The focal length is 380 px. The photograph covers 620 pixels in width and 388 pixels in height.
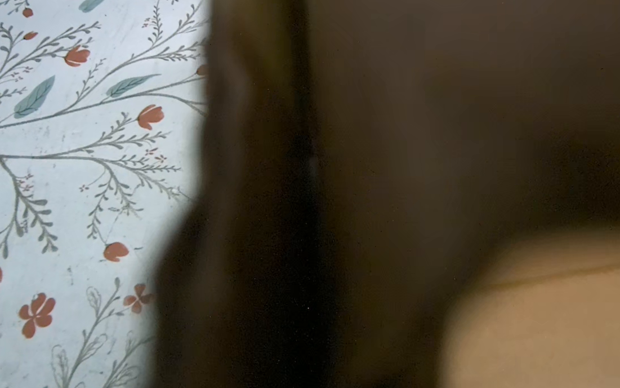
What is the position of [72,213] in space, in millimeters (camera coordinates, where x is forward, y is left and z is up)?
(202, 119, -8)

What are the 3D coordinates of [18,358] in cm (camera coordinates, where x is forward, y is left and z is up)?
(17.6, 12.4, -6.5)

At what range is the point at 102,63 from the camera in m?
0.243

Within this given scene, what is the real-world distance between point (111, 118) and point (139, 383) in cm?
13.5

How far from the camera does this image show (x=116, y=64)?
0.793ft

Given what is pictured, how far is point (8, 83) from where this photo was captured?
0.244 m

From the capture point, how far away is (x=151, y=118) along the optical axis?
22.2 centimetres

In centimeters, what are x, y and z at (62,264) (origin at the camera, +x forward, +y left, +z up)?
(19.1, 11.7, -3.1)

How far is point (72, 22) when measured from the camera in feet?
0.859

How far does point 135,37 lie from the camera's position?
0.250m

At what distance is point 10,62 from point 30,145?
6.9 centimetres

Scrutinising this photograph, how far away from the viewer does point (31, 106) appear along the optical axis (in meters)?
0.234

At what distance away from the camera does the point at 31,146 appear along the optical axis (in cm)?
22.2

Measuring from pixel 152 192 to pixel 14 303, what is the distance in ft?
0.240

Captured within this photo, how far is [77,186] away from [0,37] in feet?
0.447

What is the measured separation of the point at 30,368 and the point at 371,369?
0.147m

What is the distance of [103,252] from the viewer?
0.192m
